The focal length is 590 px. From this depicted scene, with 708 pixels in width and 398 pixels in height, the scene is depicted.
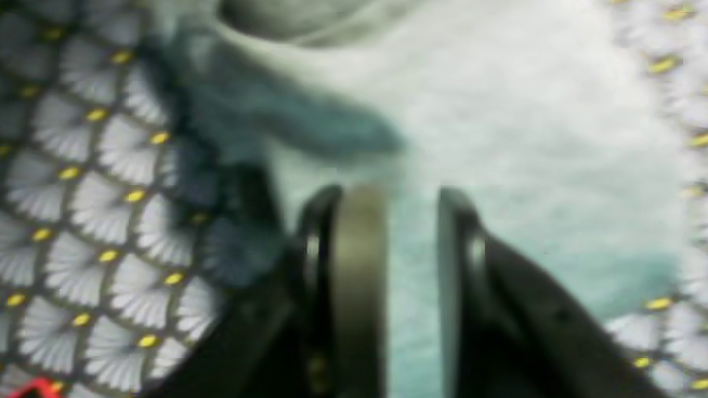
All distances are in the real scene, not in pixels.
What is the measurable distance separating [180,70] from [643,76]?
0.656 ft

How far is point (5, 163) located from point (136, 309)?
0.263 ft

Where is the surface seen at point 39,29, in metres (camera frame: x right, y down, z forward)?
(-0.130, -0.069, 0.268)

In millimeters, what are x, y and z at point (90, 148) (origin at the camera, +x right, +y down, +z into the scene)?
(-108, -20, 259)

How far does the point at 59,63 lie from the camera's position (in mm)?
266

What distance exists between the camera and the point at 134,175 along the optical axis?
0.257m

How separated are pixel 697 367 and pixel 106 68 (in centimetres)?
27.9

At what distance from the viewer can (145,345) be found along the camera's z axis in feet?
0.797

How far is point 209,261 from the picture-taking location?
0.250 meters

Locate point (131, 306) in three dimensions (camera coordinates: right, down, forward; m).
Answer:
(-0.089, 0.044, 0.246)

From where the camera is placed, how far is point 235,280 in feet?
0.814

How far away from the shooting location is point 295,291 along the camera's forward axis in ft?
0.287

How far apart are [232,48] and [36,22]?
0.328 feet

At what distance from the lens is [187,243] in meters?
0.251

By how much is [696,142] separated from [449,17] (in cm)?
12.7

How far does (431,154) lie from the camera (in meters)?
0.207

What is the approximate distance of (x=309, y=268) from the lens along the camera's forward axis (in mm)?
92
